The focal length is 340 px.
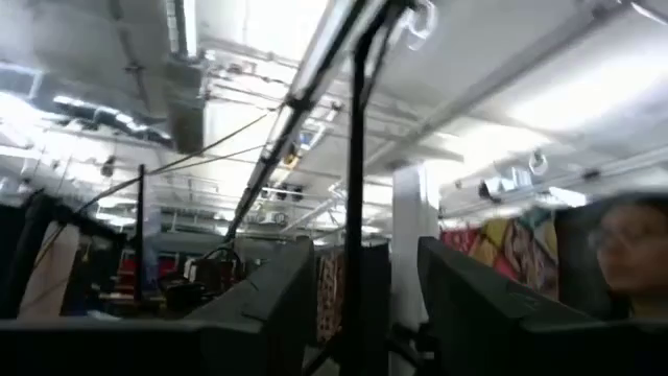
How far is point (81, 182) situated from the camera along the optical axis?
3.458 m

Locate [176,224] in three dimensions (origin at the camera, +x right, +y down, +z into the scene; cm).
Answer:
(-180.1, 36.9, 378.9)

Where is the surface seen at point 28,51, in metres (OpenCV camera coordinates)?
(-2.003, -0.906, 2.176)

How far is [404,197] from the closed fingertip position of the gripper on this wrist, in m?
3.075

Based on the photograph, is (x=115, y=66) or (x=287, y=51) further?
(x=115, y=66)

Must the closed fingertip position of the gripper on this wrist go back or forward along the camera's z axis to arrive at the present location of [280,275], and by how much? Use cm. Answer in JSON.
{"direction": "back", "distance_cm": 3.3}

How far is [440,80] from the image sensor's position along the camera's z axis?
2134mm

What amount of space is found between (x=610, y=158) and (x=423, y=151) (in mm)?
1447

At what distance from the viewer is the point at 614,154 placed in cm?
259.1

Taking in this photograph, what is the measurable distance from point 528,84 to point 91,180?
13.164 ft

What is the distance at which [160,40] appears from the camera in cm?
201.2

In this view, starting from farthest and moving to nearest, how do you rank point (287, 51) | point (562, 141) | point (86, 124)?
point (86, 124)
point (562, 141)
point (287, 51)

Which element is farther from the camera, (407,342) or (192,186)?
(192,186)

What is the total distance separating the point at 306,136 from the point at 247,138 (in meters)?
0.505

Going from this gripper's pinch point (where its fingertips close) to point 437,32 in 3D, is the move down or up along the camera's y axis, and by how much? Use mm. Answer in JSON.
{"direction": "up", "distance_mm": 875}

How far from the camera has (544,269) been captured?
2064 mm

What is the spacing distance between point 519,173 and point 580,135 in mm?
589

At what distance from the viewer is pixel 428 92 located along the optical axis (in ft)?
7.361

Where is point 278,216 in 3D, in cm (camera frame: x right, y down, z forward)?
(-71.7, 31.1, 413.0)

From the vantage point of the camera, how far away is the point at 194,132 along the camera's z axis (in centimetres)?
287.9

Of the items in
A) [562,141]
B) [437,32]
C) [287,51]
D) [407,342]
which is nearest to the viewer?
[407,342]

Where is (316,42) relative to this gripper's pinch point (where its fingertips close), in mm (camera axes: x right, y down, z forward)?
(-119, -821, 1706)

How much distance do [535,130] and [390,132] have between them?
3.433 feet

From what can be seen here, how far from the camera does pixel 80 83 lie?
240.5 centimetres

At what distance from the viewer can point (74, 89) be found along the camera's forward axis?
2.478 metres

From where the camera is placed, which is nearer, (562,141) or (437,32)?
(437,32)

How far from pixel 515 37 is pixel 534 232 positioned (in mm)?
1236
